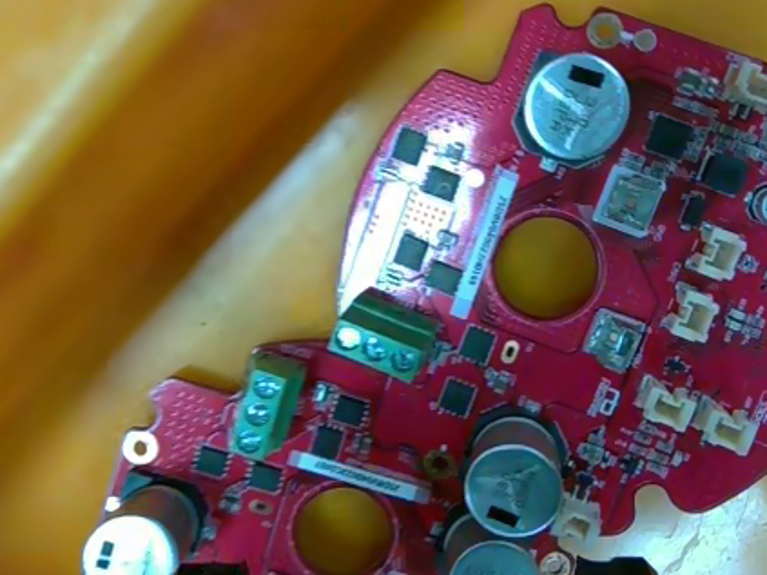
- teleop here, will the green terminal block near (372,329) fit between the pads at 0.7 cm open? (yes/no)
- no
